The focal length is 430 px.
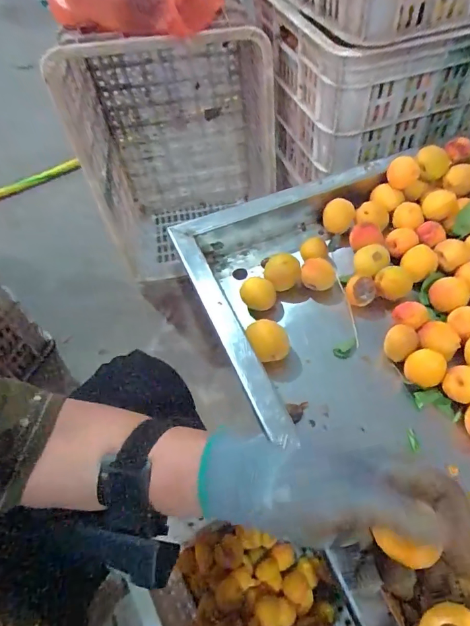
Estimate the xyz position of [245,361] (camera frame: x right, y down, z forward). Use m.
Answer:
(0.012, 0.051, 0.439)

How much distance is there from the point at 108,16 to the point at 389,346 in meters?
0.748

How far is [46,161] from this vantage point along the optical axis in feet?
5.016

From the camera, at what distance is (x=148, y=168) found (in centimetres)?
102.5

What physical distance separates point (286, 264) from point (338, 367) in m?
0.133

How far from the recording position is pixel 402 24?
1.905 feet

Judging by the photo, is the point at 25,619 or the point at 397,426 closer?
the point at 25,619

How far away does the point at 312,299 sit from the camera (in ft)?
1.675

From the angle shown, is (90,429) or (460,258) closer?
(90,429)

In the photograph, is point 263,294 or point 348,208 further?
point 348,208

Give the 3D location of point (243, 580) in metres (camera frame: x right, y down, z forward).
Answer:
(0.014, 0.408, 0.638)

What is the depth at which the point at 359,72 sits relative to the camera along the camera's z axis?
1.939 feet

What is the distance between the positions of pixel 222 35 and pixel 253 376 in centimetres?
52.6

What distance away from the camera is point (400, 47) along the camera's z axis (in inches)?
22.64

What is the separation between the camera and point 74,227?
117.3cm

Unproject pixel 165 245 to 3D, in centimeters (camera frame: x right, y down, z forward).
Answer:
(-16.3, -16.0, 104.6)

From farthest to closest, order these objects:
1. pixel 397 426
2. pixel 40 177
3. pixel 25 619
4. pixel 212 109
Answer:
1. pixel 40 177
2. pixel 212 109
3. pixel 397 426
4. pixel 25 619

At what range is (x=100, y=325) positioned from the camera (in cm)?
106.6

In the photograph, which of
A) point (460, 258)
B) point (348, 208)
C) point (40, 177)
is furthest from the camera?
point (40, 177)

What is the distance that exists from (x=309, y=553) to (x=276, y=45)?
0.833 metres

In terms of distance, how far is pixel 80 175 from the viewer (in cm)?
119.0

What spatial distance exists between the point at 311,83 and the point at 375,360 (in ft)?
1.512

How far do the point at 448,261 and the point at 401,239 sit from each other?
0.062 metres
